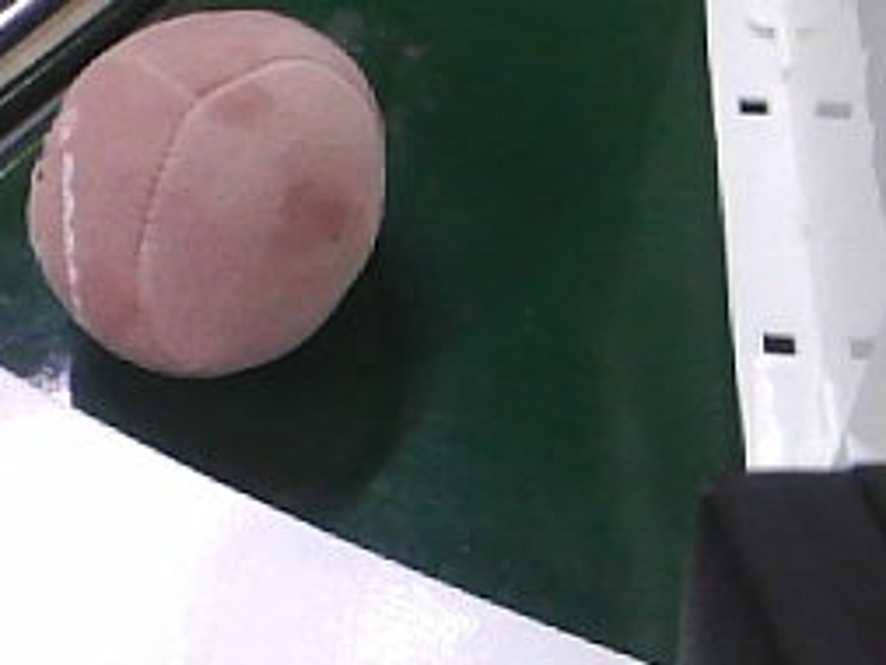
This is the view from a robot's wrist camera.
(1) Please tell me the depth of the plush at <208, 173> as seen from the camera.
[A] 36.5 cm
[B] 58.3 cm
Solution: [A]
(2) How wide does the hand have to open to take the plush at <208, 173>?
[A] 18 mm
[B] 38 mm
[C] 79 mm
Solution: [C]
